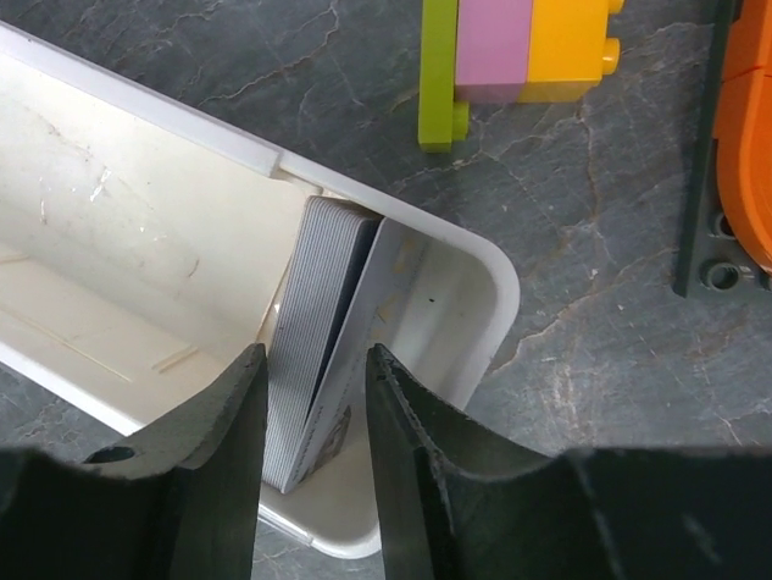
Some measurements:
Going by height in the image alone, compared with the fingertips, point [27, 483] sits lower.
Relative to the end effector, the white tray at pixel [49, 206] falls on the left.
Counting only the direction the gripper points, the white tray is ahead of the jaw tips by 0.086 meters.
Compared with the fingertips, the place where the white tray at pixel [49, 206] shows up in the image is higher.
